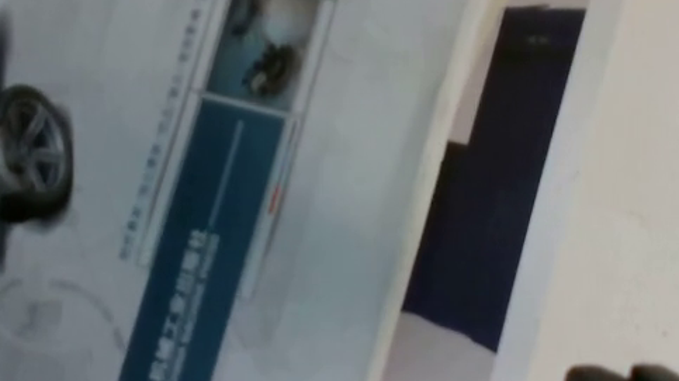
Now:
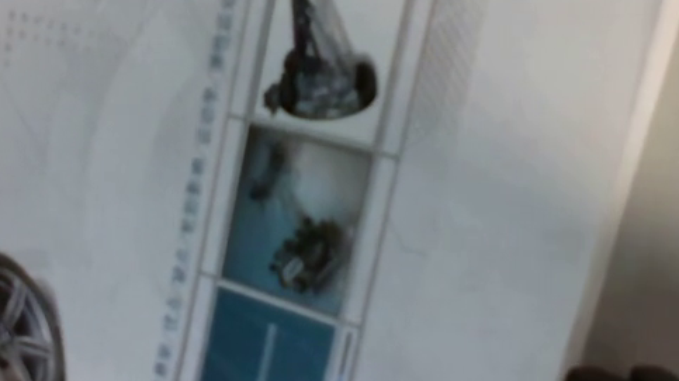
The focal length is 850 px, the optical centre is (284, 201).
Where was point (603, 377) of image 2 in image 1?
on the gripper
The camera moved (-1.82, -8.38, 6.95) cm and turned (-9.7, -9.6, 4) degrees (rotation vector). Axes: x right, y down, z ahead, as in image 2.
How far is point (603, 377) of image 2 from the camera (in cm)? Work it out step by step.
Match in image 1: it moves with the camera, so can't triangulate
Estimated depth ≈ 11.0 cm
